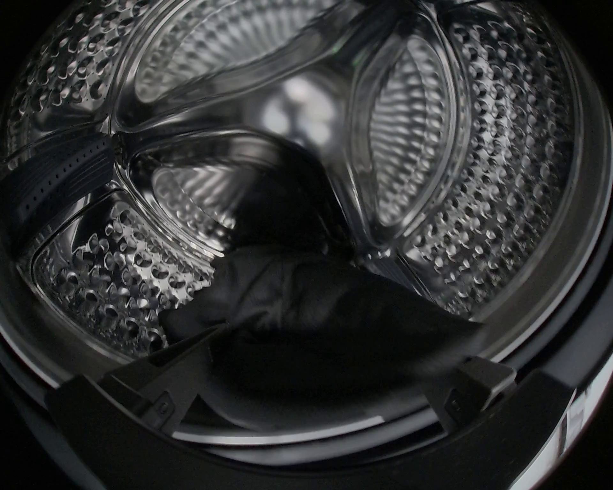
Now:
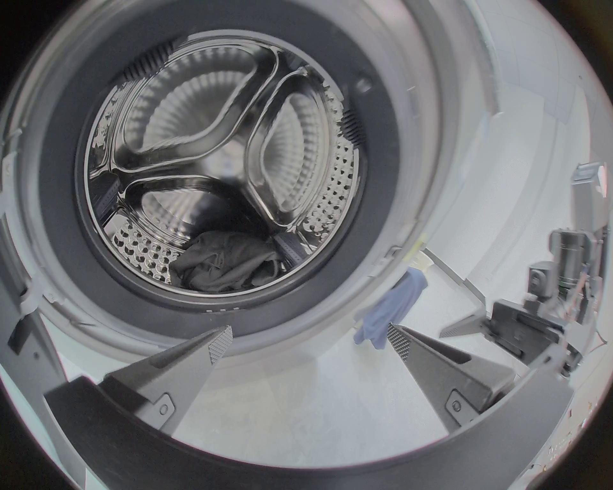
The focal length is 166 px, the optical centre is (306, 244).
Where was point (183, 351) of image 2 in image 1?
on the gripper
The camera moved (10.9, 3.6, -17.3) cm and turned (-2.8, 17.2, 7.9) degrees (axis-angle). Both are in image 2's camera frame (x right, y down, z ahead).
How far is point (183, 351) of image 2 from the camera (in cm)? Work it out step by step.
In image 1: it moves with the camera, so can't triangulate
Depth by eye ≈ 6.0 cm
